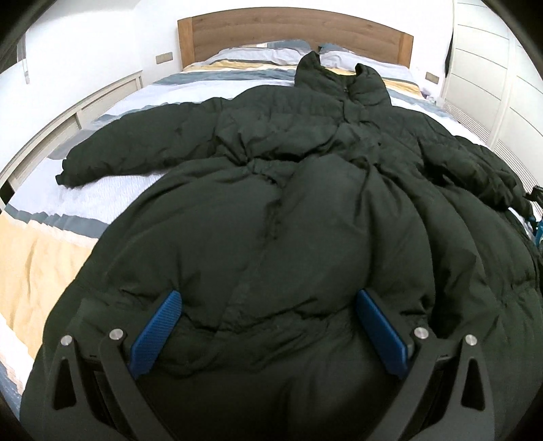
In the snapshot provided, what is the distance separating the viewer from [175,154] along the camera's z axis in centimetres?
23.9

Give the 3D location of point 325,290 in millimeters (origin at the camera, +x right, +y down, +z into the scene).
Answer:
(29, 32, 101)

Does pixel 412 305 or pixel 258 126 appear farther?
pixel 258 126

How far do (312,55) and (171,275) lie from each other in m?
0.64

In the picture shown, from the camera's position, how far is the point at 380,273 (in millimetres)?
107

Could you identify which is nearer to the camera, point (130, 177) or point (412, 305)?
point (412, 305)

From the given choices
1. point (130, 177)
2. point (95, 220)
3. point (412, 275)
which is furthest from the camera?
point (130, 177)

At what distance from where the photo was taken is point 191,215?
0.12m

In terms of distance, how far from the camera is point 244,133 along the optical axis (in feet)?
0.61

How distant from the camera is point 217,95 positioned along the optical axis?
1.665ft

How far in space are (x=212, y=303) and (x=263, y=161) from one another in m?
0.12

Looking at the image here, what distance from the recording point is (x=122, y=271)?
10.9cm

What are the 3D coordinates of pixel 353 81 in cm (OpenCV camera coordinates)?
(20.9, -36.5, 39.8)

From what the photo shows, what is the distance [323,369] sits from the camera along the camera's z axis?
7.9 cm

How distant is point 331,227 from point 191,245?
0.08 meters

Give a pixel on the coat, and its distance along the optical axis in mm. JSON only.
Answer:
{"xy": [288, 204], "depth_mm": 128}

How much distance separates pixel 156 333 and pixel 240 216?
8.0 cm

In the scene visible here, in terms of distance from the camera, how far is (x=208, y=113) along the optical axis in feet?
0.94
